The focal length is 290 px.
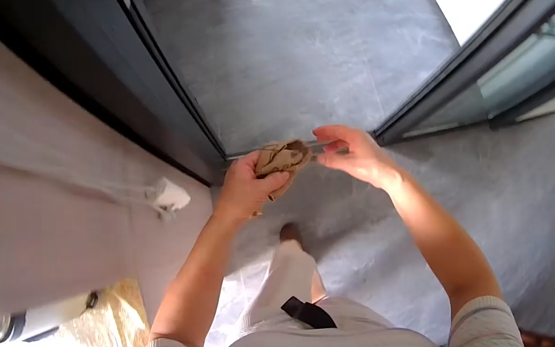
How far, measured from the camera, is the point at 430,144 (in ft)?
4.127

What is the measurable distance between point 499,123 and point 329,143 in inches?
55.46

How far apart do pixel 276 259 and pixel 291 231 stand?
39.7 centimetres

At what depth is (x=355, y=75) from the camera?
131.7 centimetres

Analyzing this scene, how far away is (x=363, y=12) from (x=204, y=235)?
1.466 metres

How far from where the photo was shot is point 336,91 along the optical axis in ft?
4.268

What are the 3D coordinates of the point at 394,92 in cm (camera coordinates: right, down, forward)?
(58.5, -38.9, 130.4)

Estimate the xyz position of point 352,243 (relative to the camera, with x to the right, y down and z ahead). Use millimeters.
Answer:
(331, 322, 1232)

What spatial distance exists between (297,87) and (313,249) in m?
0.745

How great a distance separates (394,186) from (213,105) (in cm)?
107.9

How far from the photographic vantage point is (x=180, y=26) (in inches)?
52.65

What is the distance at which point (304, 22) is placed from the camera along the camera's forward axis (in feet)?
4.440

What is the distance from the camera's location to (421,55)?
4.288 ft

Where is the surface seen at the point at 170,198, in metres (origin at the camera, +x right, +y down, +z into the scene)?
(-0.233, 0.059, 0.598)

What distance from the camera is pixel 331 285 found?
1.148 meters

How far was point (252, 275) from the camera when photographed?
3.876 ft

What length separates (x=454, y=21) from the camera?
4.033ft

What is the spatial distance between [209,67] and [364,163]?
3.857 ft
